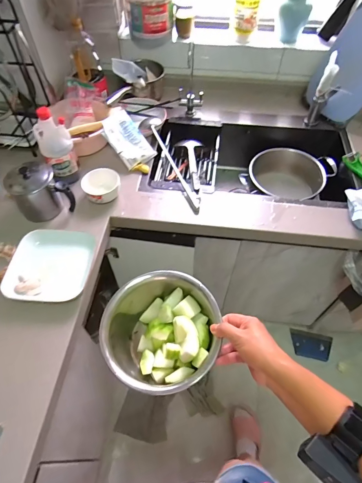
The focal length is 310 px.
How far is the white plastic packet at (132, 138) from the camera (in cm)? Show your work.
Opposite edges: (110, 110), (148, 162)
Physical size ≈ 19.9 cm
Apparent size = sqrt((148 - 110)^2 + (162 - 110)^2) = 64 px
Depth = focal length * physical size / apparent size = 310 * 19.9 / 64 = 96.4 cm
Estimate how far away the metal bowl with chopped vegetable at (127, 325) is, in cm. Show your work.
Opposite edges: (160, 270), (159, 395)
Physical size ≈ 21.2 cm
Apparent size = sqrt((160 - 159)^2 + (395 - 270)^2) = 125 px
Depth = focal length * physical size / apparent size = 310 * 21.2 / 125 = 52.6 cm
